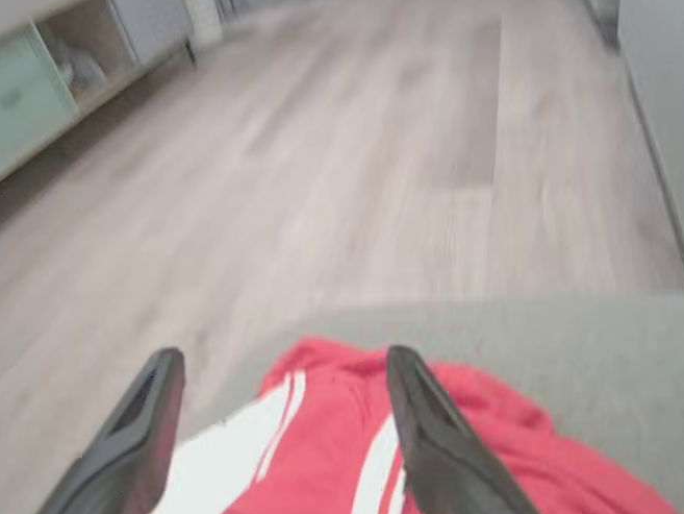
Need to know if the point at column 615, row 169 is further from the camera than the point at column 5, row 70. True or false?
false
what's the real distance the point at column 438, row 176 to the point at column 298, row 494
Measure in feet. Use a full sentence.
The point at column 438, row 176 and the point at column 298, row 494 are 3.6 ft apart.
Is the distance from the camera to the point at column 452, row 27 smaller than the distance from the camera to the point at column 298, row 494? True or false?
false
Is it the point at column 583, row 0 or the point at column 438, row 176 that's farther from the camera? Use a full sentence.
Out of the point at column 583, row 0 and the point at column 438, row 176, the one further from the camera is the point at column 583, row 0.
Report the depth value at the point at column 90, row 148. Measure in feet. Use a full sentence.
The z-distance from the camera to the point at column 90, row 148 is 6.7 ft.
Estimate the true distance between the point at column 615, row 169 and the point at column 452, row 27. Measure in feet. Use a full sentence.
The vector from the point at column 615, row 169 to the point at column 452, row 27 has a length of 4.1 ft.
